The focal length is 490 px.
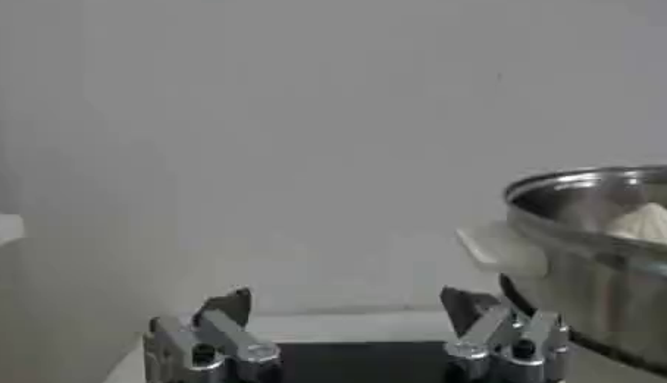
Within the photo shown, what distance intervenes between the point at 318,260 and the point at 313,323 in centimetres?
9.1

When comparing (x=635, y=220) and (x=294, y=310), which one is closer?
(x=635, y=220)

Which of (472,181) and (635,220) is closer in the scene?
(635,220)

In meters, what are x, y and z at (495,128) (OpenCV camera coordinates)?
(0.225, -0.088, 0.680)

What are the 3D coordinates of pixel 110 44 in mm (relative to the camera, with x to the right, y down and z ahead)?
(-309, -203, 658)

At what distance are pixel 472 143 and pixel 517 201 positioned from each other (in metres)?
0.292

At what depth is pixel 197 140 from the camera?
27.07 inches

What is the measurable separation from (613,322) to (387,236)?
17.79 inches

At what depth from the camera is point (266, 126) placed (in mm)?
682

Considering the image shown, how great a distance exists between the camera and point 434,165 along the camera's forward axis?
2.272 ft

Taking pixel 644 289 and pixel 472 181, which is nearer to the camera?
pixel 644 289

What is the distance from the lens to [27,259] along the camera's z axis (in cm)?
73.2

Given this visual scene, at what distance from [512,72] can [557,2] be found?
0.345 ft

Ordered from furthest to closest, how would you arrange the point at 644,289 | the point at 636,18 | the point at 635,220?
the point at 636,18, the point at 635,220, the point at 644,289

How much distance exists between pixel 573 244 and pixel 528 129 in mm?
431

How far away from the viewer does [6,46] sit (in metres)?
0.660

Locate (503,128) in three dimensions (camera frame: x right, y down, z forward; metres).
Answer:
(0.235, -0.088, 0.680)

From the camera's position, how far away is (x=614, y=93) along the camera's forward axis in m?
0.667

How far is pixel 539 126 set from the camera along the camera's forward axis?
67.9 cm

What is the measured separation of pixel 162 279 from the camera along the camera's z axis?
737 mm

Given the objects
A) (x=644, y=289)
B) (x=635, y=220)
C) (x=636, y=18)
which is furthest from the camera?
(x=636, y=18)

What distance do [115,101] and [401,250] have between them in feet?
1.523

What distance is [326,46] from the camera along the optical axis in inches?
25.87
